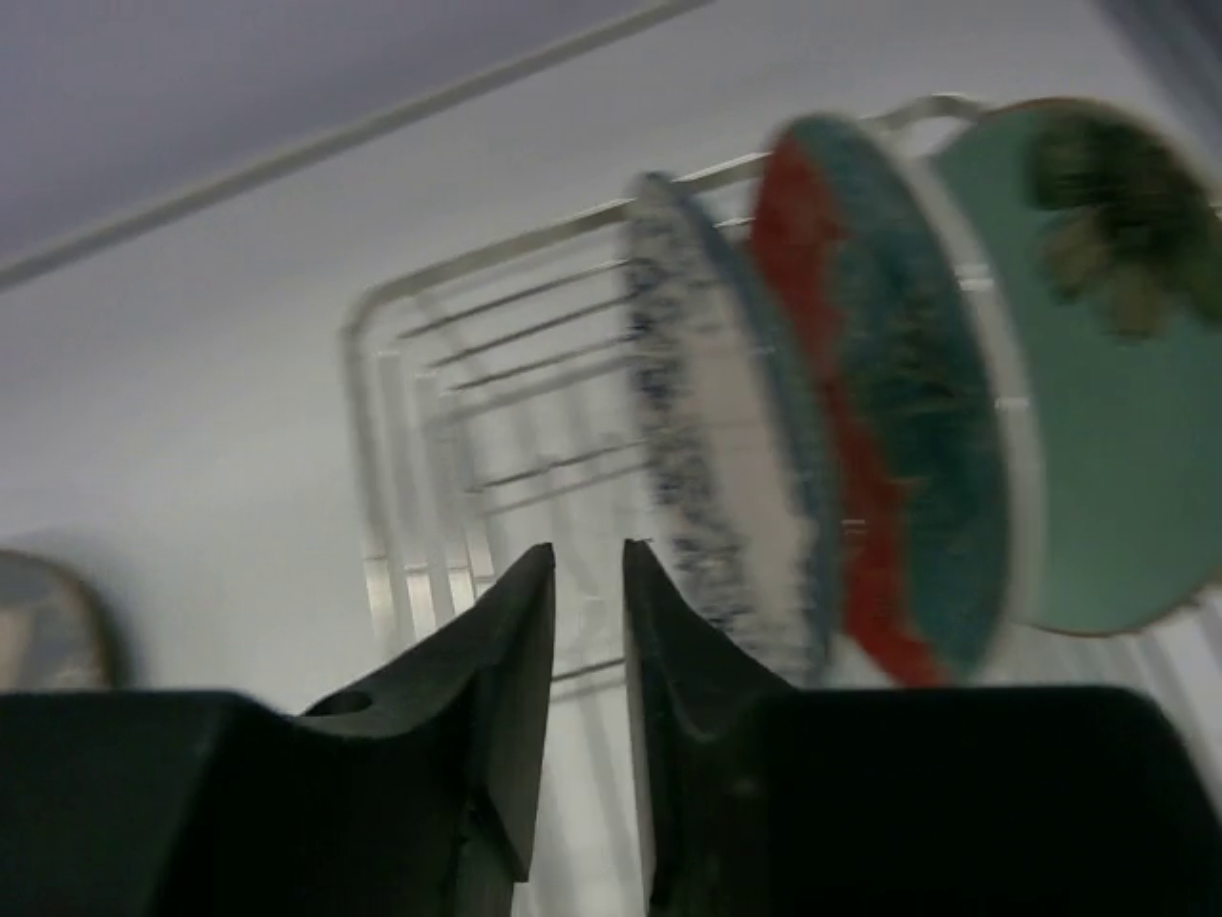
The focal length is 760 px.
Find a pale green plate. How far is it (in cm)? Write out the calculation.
Location: (1096, 224)
Endpoints: (1057, 100), (1168, 611)
Apparent size = √((1168 - 1057)² + (611 - 100)²) = 523 px
True size ≈ 17.3 cm
Depth = focal length · true size / apparent size = 760 · 17.3 / 523 = 25.1 cm
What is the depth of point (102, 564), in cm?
47.8
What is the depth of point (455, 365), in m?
0.48
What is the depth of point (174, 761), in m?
0.03
